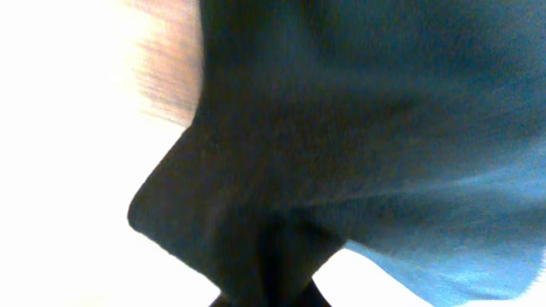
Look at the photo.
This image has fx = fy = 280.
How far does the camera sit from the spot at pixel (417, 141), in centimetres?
I'd say 11.0 centimetres.
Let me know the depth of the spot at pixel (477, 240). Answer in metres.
0.131 metres from the camera.
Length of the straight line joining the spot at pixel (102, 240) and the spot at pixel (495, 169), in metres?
Just about 0.175 metres.
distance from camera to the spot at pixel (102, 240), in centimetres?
Depth: 12.8 centimetres.
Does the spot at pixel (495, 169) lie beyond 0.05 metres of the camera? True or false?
true
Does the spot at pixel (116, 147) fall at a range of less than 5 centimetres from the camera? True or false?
false
